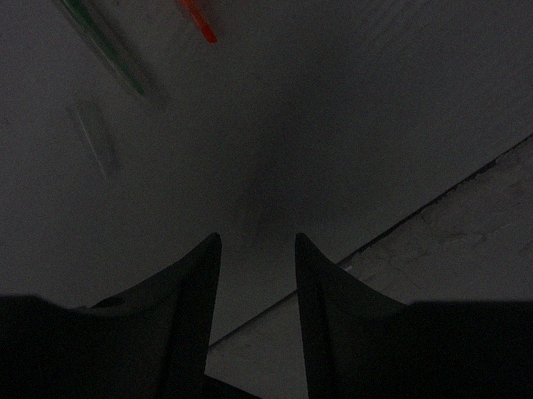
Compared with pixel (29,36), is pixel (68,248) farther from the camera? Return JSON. {"value": true}
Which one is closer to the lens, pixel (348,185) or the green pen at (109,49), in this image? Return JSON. {"value": "green pen at (109,49)"}
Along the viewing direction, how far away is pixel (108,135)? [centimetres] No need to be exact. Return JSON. {"value_cm": 14}
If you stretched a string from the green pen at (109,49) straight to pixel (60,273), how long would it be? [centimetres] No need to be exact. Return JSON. {"value_cm": 15}
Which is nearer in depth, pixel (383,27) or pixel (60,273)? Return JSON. {"value": "pixel (383,27)"}
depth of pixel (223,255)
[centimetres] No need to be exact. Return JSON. {"value_cm": 18}
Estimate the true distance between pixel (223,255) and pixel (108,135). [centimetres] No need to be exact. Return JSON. {"value_cm": 8}
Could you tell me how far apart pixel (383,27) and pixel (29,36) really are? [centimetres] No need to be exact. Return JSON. {"value_cm": 13}
